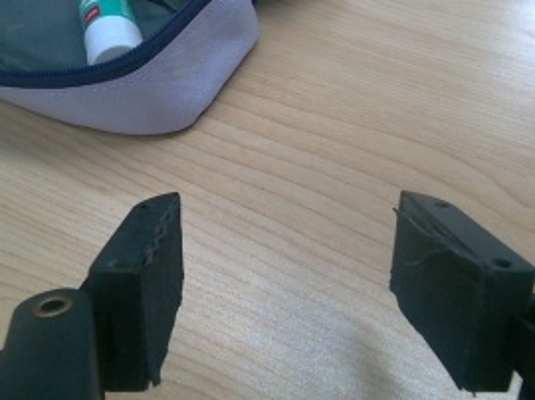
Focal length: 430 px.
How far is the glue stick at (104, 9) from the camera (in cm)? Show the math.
Real size: about 2.3 cm
Endpoints: (79, 14), (130, 6)
Size in the image = sqrt((130 - 79)^2 + (14 - 6)^2) = 52 px
Depth = focal length * real size / size in the image = 430 * 2.3 / 52 = 19.0 cm
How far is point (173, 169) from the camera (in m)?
0.175
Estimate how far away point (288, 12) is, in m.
0.240
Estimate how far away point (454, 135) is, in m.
0.175
